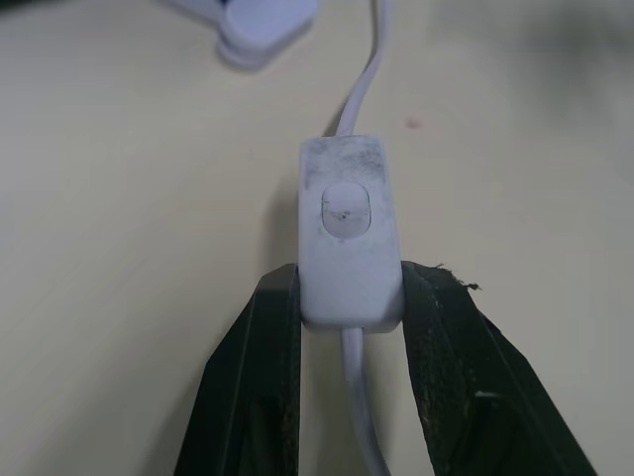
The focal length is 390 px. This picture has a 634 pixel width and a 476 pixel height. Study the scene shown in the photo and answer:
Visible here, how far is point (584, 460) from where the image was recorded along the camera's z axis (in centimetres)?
5.4

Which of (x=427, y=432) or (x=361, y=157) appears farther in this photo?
(x=361, y=157)

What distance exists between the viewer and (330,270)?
0.090m

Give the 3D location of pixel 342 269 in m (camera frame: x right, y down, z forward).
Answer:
(0.006, 0.007, 0.089)

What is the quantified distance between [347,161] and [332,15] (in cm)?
14.9

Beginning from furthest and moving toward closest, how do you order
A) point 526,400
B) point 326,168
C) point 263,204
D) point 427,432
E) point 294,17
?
point 294,17 > point 263,204 > point 326,168 > point 427,432 > point 526,400

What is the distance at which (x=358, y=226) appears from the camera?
0.313 feet

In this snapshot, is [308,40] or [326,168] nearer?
[326,168]

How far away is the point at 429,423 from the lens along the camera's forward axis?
8.1 centimetres

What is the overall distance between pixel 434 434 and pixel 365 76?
166 mm

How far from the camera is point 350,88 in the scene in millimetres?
185

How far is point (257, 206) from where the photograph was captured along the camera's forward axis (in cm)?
13.7

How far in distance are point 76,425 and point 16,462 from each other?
0.012 m

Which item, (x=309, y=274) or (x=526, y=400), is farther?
(x=309, y=274)

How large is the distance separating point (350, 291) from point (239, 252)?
4.9 centimetres

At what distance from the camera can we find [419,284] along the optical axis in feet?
0.281

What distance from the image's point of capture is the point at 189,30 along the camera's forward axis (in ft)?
0.593

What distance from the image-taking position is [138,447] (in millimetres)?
93

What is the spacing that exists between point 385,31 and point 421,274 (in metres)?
0.183

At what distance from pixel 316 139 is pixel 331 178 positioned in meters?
0.018

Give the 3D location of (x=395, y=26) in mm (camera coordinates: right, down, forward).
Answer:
(46, -124, 226)

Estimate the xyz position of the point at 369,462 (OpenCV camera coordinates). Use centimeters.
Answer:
(1.1, 4.6, 7.9)

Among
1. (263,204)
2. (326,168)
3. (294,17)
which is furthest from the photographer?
(294,17)
